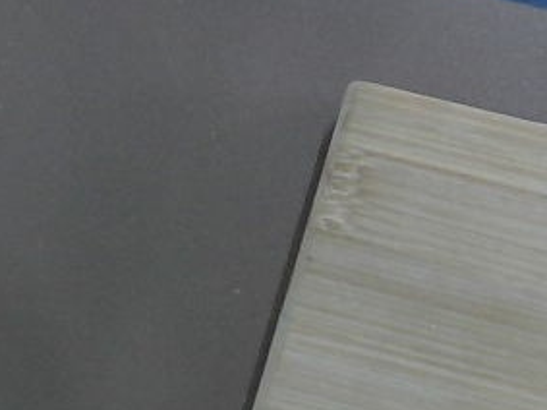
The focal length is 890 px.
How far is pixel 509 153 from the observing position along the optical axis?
22.2 cm

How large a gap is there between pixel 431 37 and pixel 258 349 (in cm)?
9.8

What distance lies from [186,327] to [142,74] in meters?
0.07

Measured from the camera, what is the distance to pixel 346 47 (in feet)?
0.82

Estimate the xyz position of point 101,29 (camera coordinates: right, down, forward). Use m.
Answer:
(-0.047, -0.049, 0.257)

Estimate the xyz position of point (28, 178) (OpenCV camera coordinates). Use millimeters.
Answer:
(-65, -7, 248)

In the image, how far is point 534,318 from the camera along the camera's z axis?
8.30 inches

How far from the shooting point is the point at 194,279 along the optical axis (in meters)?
0.24

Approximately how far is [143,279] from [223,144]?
0.138 ft

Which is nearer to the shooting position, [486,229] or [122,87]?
[486,229]

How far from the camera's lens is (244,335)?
0.23 metres

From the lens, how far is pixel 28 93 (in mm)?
254

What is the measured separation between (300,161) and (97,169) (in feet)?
0.18

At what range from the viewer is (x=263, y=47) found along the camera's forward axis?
252mm

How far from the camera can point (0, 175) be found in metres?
0.25

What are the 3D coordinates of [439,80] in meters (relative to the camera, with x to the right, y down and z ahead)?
(0.046, -0.034, 0.244)

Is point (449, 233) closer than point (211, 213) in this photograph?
Yes

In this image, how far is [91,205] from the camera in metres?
0.24

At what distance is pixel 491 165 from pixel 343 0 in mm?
67

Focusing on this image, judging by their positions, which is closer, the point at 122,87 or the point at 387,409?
the point at 387,409

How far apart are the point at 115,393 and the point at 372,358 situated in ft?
0.22
